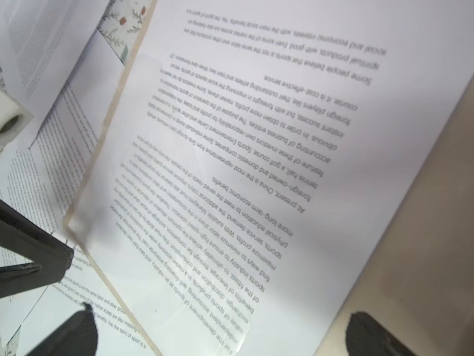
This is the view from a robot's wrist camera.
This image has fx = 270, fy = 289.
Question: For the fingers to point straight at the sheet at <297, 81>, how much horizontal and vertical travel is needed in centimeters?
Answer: 4.2 centimetres to the right, 6.6 centimetres up

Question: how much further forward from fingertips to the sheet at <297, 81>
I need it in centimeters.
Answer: 8.8 centimetres

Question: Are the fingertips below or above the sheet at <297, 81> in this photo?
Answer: below

